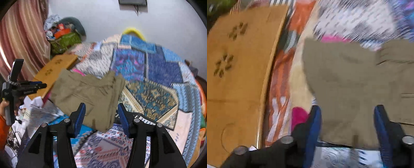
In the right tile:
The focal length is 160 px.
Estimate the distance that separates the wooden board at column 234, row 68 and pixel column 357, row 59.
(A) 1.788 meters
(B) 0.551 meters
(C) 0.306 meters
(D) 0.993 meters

(C)

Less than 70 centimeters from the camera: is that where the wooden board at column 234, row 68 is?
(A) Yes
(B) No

(A)

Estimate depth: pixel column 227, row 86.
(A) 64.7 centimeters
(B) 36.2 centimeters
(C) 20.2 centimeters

(B)

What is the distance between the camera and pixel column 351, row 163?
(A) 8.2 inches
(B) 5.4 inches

(A)

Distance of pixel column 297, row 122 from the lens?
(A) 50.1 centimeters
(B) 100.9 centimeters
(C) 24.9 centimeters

(C)

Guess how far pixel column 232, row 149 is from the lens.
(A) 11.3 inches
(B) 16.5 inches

(A)

